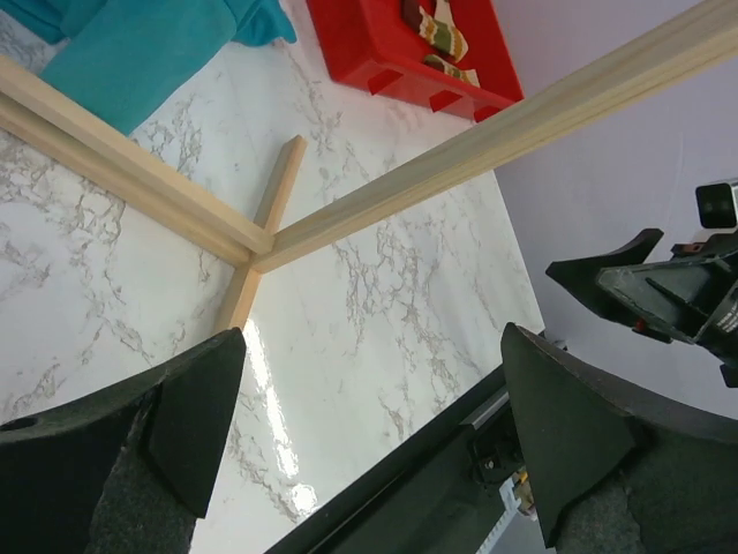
1. Kindly provide the distance between pixel (544, 224) and pixel (330, 27). (Unit: centimetres)
Approximately 51.1 centimeters.
2. Looking at this photo, would you say pixel (634, 92) is nearer to the camera than pixel (334, 209)?
Yes.
3. In terms of depth, which comes first from the camera: pixel (700, 150) or pixel (330, 27)?
Pixel (330, 27).
4. Please estimate how far pixel (306, 374) lies from pixel (700, 150). (Unit: centimetres)
Approximately 67.0 centimeters.
5. Tell me: pixel (544, 224) or pixel (306, 374), which is nearer the camera?
Pixel (306, 374).
